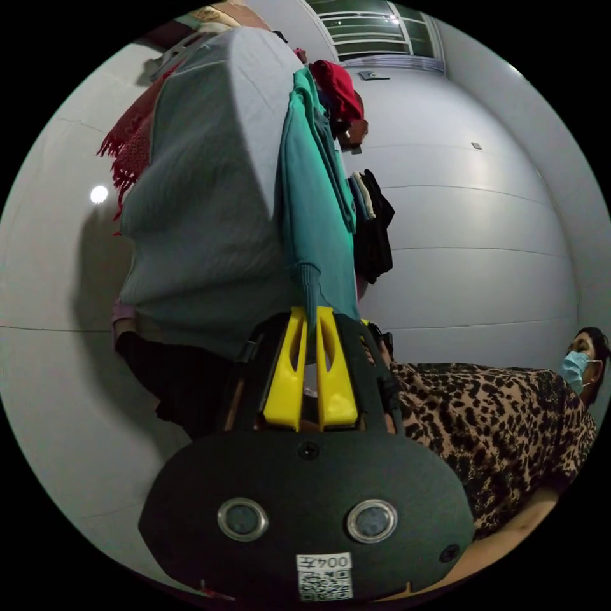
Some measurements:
what depth is the point at (x=356, y=155) at
Report lengths in centimeters. A rough figure will do. 140 cm.
what depth is the point at (x=364, y=182) at
Report lengths in centimeters. A rough figure will do. 96 cm.
what depth is the point at (x=415, y=280) at
Report lengths in centimeters. A rough figure will do. 125 cm.
what depth is the point at (x=432, y=331) at
Report lengths in centimeters. A rough figure will do. 121 cm.
what depth is the point at (x=349, y=407) at
Report lengths in centimeters. A rough figure will do. 7 cm.
what depth is the point at (x=462, y=337) at
Report lengths in centimeters. A rough figure will do. 110 cm.
Compute the depth of the point at (x=450, y=317) in camera coordinates. Report lengths in centimeters. A rough figure will do. 115 cm.
Give me the direct distance from the point at (x=364, y=182) to the point at (x=349, y=407). Report lengths in centimeters. A rough figure will do. 130 cm.
